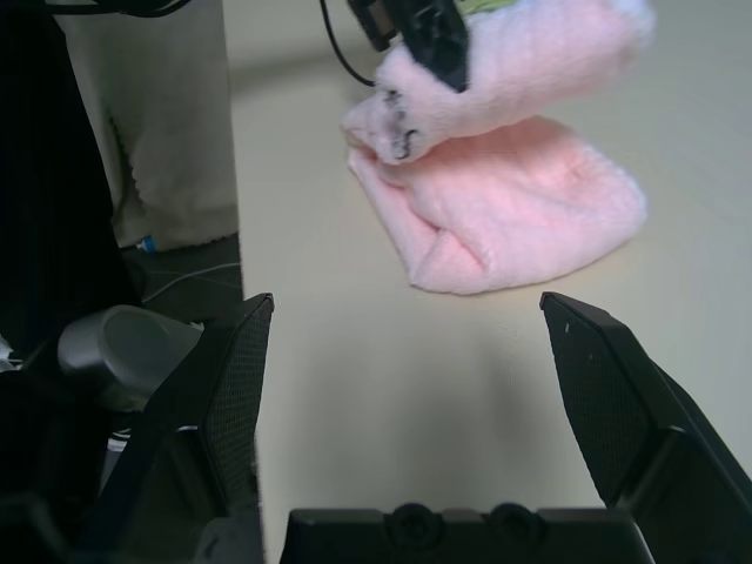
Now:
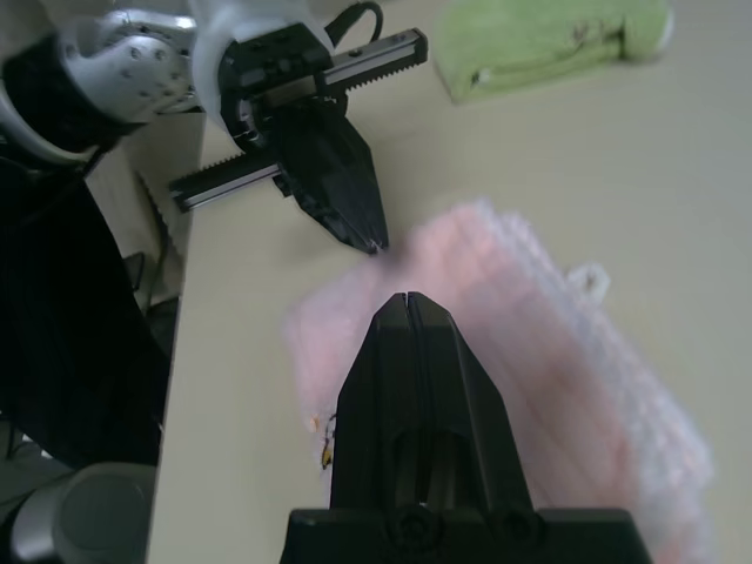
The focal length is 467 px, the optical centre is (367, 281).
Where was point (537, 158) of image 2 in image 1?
hidden
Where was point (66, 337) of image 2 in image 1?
[48, 238]
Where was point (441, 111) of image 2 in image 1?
hidden
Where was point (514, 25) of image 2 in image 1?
out of view
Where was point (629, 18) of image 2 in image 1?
out of view
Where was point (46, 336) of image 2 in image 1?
[30, 233]
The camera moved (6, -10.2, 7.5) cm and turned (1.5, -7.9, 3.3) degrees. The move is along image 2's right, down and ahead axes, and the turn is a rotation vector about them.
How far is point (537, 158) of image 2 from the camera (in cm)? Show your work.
Match in image 1: hidden, so can't triangulate
Estimated depth ≈ 31.4 cm
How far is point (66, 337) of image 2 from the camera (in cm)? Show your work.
Match in image 1: (48, 238)
Lens distortion: small
With the camera's turn undone = (48, 238) rotated by (-1.5, 7.9, -3.3) degrees = (134, 268)
Disparity in y = 268 − 337 = -69 px
Pixels from centre = 268 − 281 = -13 px
Depth = (focal length × move down − pixels from centre × move ahead) ÷ disparity = (467 × (-10.2) − (-13) × 7.5) ÷ (-69) = (-4763.4 − (-97.5)) ÷ (-69) = -4665.9 ÷ (-69) = 67.6 cm
